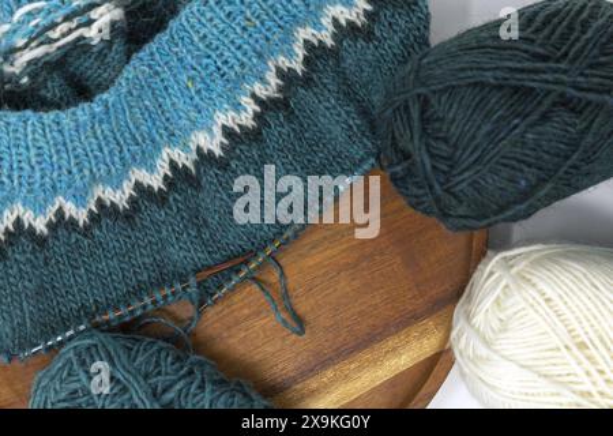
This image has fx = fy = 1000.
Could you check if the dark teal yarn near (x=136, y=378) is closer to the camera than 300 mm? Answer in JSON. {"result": false}
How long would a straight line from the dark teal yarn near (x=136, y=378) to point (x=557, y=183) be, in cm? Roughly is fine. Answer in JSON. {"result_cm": 20}
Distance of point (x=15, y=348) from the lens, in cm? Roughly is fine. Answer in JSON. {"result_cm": 47}
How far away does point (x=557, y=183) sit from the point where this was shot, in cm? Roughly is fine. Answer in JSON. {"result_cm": 42}
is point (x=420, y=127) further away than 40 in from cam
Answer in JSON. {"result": false}
